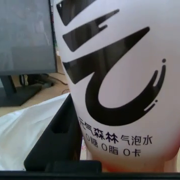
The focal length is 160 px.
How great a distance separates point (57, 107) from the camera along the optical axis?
38.1 cm

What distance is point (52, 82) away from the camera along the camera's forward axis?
75.3cm

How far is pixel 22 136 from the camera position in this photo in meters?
0.339

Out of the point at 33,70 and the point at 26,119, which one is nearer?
the point at 26,119

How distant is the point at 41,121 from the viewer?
0.356 meters

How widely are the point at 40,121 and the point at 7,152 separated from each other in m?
0.084

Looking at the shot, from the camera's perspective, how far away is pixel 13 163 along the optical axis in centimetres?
33.2

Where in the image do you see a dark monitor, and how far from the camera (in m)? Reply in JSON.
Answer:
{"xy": [5, 35], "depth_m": 0.606}

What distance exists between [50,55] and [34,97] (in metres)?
0.206

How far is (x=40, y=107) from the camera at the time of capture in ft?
1.157

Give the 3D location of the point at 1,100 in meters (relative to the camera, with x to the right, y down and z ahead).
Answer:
(-0.330, 0.041, 0.679)

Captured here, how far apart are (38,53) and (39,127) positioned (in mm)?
305

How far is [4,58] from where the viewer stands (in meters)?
0.618

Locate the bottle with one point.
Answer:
(132, 74)

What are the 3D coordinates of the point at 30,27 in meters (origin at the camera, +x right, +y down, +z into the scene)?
(-0.192, -0.207, 0.574)

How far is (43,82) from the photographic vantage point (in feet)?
2.502

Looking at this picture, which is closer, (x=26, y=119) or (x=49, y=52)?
(x=26, y=119)

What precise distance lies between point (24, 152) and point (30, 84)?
0.483 m
